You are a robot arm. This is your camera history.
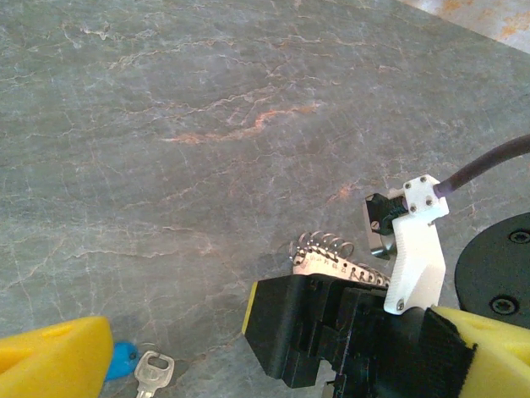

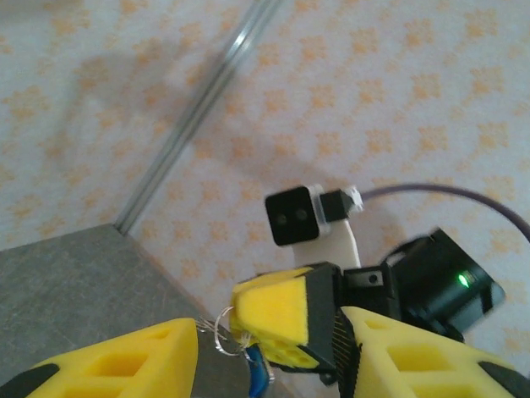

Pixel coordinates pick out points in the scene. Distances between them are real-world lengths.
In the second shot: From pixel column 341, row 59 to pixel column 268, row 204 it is 49.6 cm.
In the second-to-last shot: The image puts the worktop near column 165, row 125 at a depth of 29.4 cm.
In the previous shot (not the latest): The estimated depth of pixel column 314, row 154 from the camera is 34.9 cm.
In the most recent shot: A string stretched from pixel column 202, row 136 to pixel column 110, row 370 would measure 71.2 cm.
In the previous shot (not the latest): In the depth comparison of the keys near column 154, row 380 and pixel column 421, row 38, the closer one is the keys near column 154, row 380.
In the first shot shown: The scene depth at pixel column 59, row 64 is 27.5 cm.
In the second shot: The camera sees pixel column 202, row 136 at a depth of 75.1 cm.
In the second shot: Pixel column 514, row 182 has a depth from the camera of 58.1 cm.
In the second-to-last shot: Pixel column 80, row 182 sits 25.0 cm from the camera.
